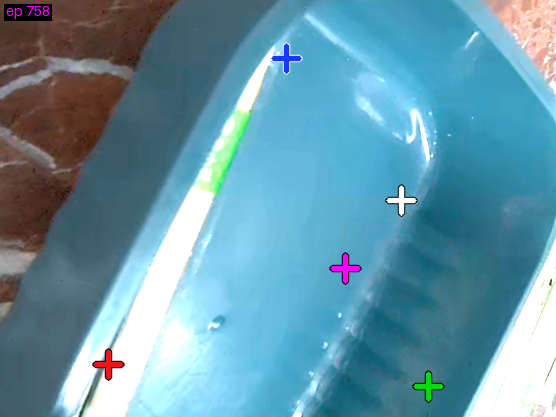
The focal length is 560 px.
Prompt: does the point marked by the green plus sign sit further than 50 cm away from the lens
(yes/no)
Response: No.

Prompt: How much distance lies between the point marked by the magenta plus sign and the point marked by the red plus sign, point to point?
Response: About 13.7 cm apart.

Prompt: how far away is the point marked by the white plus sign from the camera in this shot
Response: It's about 23.7 cm away.

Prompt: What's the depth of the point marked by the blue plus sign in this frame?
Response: 18.0 cm.

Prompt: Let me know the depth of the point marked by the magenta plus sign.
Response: 23.5 cm or so.

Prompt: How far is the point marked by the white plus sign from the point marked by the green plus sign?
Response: Approximately 7.2 cm.

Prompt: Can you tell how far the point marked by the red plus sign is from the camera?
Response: The depth is 11.2 cm.

